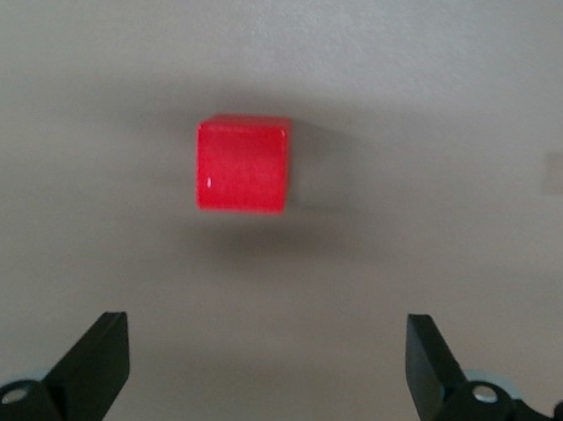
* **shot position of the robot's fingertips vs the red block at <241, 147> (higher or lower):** lower
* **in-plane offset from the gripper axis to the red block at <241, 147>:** left: 2.1 cm; up: 5.3 cm
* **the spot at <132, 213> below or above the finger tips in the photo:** above
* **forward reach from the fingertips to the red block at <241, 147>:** 10.3 cm
